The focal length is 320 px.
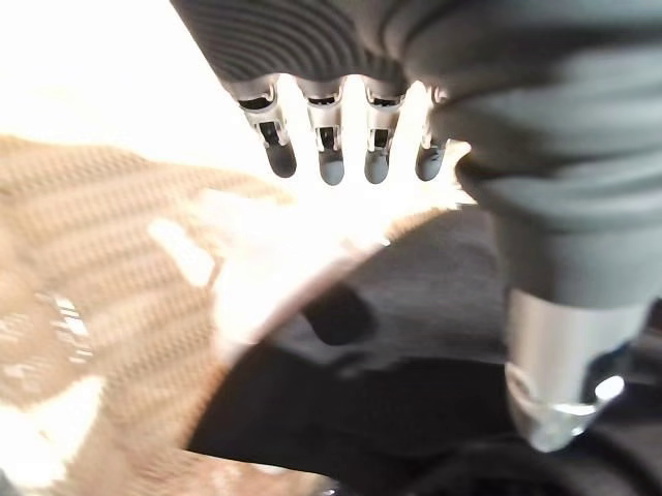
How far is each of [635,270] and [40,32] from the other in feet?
0.98

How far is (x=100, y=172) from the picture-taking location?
8.33 inches

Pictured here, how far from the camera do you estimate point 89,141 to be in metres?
0.21

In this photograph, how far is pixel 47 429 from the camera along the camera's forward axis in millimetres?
159

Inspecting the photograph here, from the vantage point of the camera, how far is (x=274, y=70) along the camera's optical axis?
0.307 feet

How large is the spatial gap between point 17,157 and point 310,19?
211 millimetres

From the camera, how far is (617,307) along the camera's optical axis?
62 millimetres

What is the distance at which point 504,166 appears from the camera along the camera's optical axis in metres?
0.06

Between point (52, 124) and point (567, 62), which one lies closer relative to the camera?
point (567, 62)

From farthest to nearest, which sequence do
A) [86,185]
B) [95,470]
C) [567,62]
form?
[86,185]
[95,470]
[567,62]

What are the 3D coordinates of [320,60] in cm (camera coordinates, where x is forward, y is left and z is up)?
(8.6, 0.5, 5.5)

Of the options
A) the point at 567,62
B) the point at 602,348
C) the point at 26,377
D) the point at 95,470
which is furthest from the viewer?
the point at 95,470

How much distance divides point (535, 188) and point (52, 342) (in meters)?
0.24

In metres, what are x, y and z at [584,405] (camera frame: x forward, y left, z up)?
(0.078, -0.060, -0.034)

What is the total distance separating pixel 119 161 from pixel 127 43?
0.07m

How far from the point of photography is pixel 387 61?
9.0 centimetres

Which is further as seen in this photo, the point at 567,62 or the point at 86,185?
the point at 86,185

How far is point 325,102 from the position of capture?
14.1 centimetres

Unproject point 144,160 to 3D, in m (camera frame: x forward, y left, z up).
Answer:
(0.224, 0.134, 0.073)

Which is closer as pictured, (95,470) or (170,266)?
(95,470)

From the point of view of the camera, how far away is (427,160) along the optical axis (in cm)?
16.2

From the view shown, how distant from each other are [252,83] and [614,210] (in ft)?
0.33
